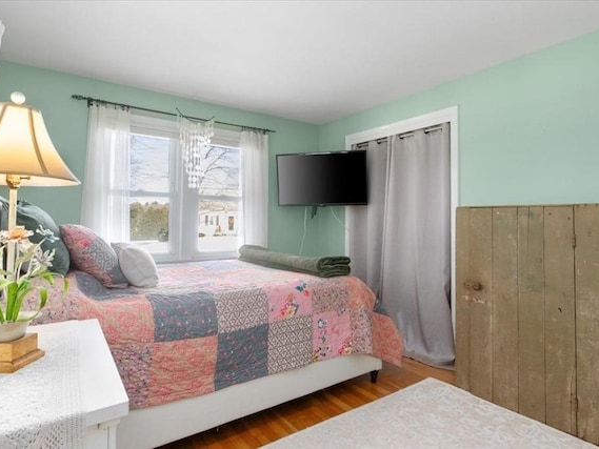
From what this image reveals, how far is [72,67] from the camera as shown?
2.76 m

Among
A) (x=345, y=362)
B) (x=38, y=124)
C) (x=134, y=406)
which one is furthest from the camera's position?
(x=345, y=362)

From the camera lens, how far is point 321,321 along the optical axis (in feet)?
7.45

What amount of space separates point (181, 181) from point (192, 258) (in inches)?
30.2

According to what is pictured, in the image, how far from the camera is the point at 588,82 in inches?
85.9

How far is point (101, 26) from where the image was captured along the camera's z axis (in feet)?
7.18

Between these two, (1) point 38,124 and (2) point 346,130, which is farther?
(2) point 346,130

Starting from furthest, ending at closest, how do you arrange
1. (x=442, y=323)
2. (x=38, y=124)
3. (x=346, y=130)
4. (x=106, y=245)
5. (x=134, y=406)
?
(x=346, y=130)
(x=442, y=323)
(x=106, y=245)
(x=134, y=406)
(x=38, y=124)

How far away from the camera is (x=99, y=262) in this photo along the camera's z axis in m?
1.83

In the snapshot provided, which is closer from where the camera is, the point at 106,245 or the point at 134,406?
the point at 134,406

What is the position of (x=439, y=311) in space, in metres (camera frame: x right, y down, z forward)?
(1.22, 0.76, 2.97)

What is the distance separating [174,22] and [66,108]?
1.39 m

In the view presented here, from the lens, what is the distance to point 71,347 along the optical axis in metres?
1.16

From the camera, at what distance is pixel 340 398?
2349 millimetres

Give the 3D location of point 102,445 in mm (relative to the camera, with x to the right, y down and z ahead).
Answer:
(-477, 536, 844)

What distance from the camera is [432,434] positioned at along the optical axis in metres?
1.90

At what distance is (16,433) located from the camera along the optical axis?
70 cm

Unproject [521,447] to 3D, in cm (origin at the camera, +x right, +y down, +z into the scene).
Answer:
(116, 117, 178)

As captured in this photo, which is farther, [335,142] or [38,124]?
[335,142]

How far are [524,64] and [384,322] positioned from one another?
7.04 ft

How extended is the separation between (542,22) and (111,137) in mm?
3270

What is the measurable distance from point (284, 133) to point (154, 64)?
66.8 inches

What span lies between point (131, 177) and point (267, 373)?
222 centimetres
